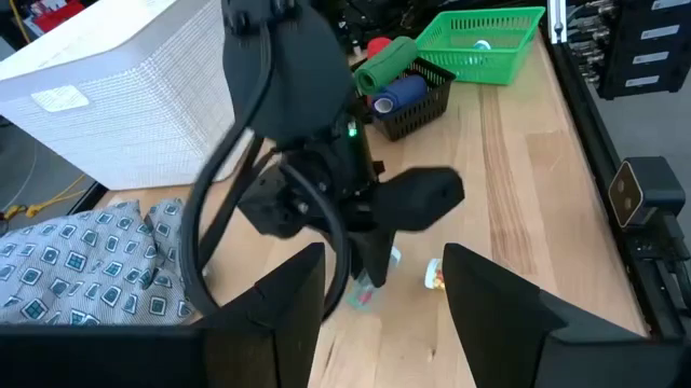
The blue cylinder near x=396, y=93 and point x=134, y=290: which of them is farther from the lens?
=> Comparing how far the blue cylinder near x=396, y=93 and point x=134, y=290 are from the camera, the farther is the blue cylinder near x=396, y=93.
